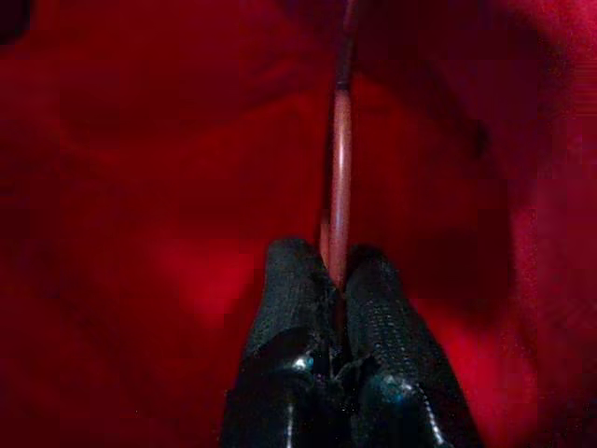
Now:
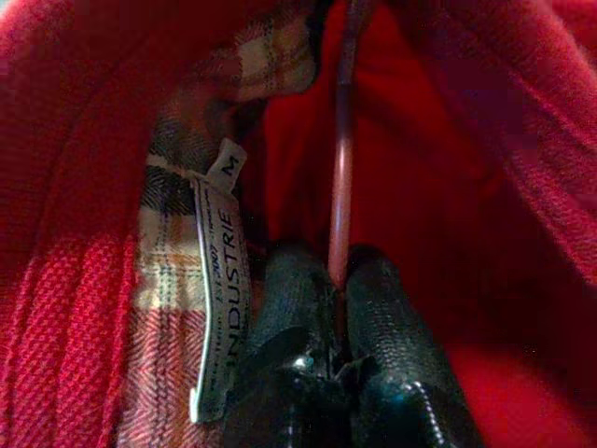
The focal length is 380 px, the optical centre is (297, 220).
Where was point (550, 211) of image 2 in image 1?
moved
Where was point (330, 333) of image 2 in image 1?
on the gripper
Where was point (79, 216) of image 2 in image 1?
out of view
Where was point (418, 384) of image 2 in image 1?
on the gripper
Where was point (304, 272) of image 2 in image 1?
on the gripper
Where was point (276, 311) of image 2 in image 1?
on the gripper
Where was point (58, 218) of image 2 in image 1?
out of view
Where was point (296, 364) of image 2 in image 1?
on the gripper
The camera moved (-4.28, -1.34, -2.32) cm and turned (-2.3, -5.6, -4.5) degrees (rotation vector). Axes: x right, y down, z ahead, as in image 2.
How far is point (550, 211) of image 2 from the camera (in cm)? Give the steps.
Match in image 1: it moved, so can't triangulate
Estimated depth ≈ 6.8 cm
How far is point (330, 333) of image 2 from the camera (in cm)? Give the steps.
Match in image 1: it moves with the camera, so can't triangulate
Estimated depth ≈ 6.4 cm
